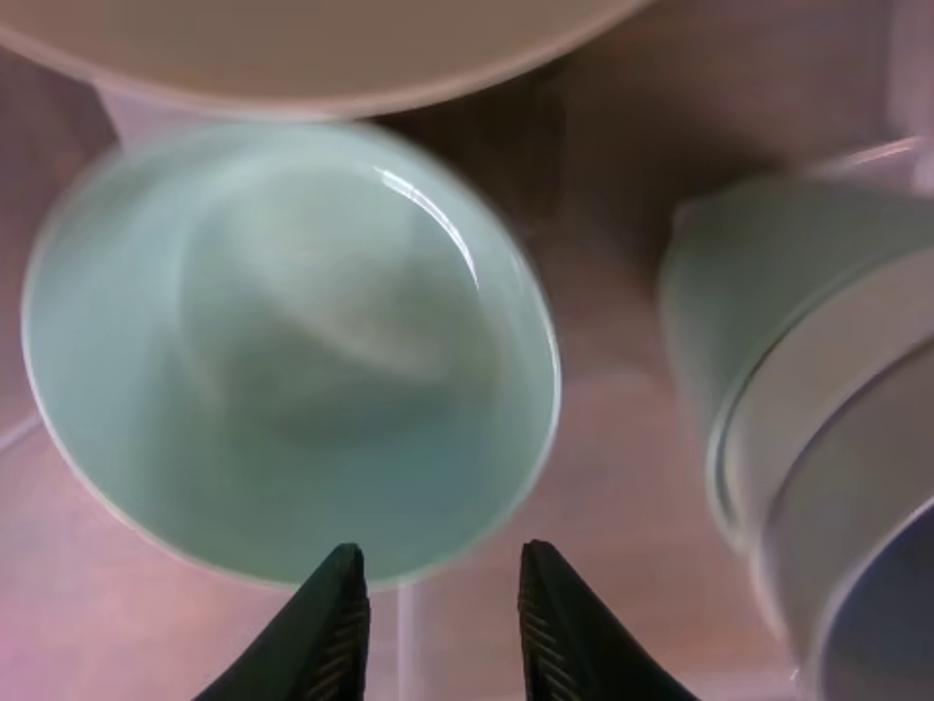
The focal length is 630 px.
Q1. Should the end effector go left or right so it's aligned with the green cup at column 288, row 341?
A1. left

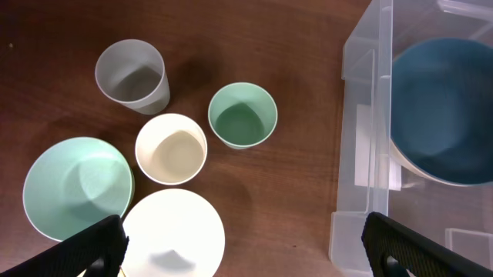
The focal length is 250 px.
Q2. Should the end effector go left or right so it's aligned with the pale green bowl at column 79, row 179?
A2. left

